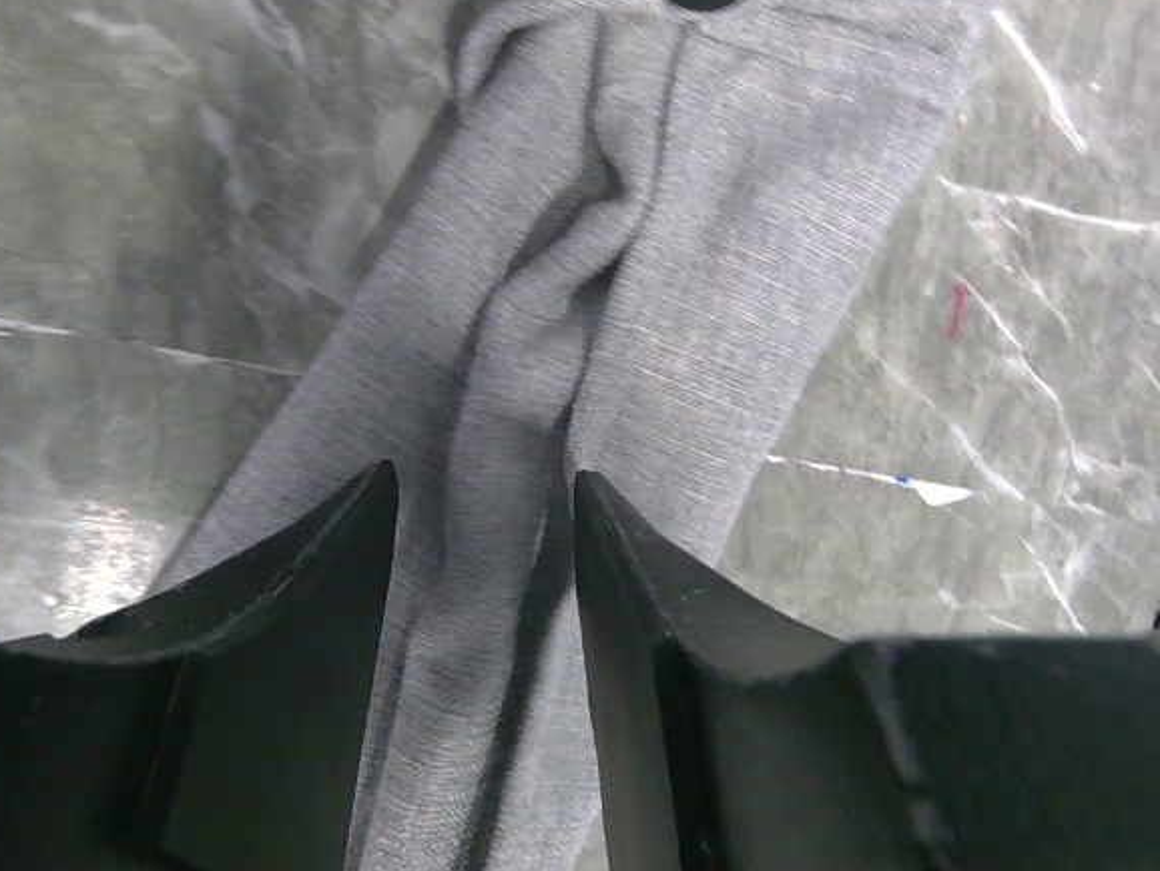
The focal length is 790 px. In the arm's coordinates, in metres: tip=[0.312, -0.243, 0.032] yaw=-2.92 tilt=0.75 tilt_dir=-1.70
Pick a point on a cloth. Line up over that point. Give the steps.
Cloth: at (619, 275)
Spot straight below the gripper: (481, 487)
Gap right in the picture ~ 0.026 m
Gap up in the picture ~ 0.040 m
Picture right, in the arm's axes = (cos(yaw), sin(yaw)) = (cos(-2.92), sin(-2.92)) = (-0.976, -0.220)
Picture up, in the arm's axes = (-sin(yaw), cos(yaw)) = (0.220, -0.976)
Move = gap right * picture right + gap up * picture up = 0.026 * (-0.976, -0.220) + 0.040 * (0.220, -0.976) = (-0.017, -0.045) m
New position = tip + move = (0.312, -0.243) + (-0.017, -0.045) = (0.295, -0.288) m
Distance to move = sqrt((-0.017)**2 + (-0.045)**2) = 0.048 m
Lined up already (within 0.02 m)? 0.048 >= 0.02, so no
